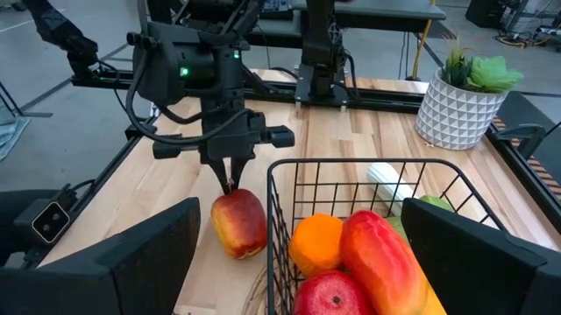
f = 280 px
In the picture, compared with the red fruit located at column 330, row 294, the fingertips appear higher.
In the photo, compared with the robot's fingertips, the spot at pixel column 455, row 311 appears lower.
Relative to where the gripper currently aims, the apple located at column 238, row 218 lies 6.0 cm left and 13.5 cm down.
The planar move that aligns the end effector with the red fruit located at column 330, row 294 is 3.7 cm right and 15.2 cm down.
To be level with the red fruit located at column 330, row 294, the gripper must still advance 10.3 cm.
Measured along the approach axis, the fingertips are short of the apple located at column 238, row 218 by 20.6 cm.
